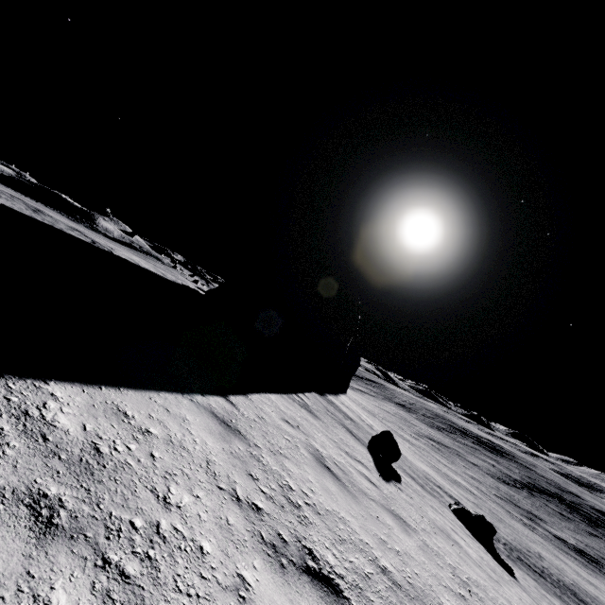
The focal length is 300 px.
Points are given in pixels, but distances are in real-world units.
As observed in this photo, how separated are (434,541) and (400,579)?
3221 mm

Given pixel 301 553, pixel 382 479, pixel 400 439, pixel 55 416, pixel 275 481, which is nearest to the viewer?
pixel 55 416

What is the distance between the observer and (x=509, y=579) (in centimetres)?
819

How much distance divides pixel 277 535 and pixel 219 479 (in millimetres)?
767

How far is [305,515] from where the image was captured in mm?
3662

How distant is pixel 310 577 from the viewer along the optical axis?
273cm

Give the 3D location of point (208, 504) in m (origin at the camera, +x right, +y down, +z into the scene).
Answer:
(-0.82, 1.76, 2.64)

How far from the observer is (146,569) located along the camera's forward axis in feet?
5.82

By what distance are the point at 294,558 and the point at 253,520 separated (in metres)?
0.50

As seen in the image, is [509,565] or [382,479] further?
[509,565]

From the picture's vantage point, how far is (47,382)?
259 centimetres

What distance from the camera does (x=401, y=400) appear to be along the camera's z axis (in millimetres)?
67625

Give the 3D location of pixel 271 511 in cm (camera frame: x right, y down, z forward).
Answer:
(-33, 224, 323)

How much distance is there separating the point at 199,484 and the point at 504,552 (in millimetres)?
16231

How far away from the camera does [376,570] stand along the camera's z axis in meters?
3.63

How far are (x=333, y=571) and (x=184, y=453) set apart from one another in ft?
6.25

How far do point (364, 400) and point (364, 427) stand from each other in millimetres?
27051

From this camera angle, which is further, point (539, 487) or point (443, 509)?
point (539, 487)

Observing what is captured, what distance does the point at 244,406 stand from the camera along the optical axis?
18.9 feet

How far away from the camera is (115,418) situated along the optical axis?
280 cm

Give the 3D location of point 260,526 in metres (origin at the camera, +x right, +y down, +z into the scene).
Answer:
(-0.40, 2.13, 2.88)

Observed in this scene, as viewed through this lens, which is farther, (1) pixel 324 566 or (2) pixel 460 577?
(2) pixel 460 577

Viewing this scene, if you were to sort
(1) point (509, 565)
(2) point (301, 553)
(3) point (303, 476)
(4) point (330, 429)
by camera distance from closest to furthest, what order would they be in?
(2) point (301, 553) < (3) point (303, 476) < (4) point (330, 429) < (1) point (509, 565)
